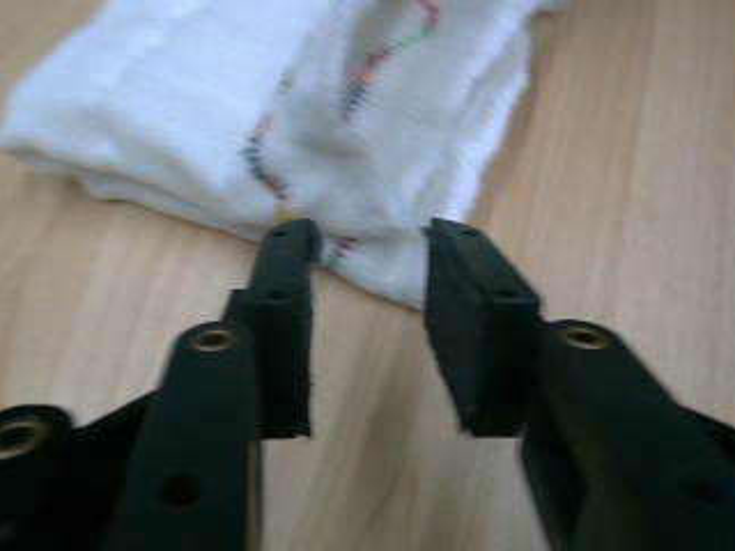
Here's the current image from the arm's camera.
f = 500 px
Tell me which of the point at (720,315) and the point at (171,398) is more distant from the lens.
The point at (720,315)
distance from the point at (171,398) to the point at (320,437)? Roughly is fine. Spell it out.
Seventy-six millimetres
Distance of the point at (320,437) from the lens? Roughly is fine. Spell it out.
One hundred thirty-two millimetres
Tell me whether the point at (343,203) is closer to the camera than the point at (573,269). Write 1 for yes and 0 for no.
1
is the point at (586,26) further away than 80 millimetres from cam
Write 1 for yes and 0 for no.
1
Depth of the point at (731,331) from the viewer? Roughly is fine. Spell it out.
One hundred thirty-nine millimetres
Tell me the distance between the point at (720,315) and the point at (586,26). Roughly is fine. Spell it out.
One hundred fifteen millimetres
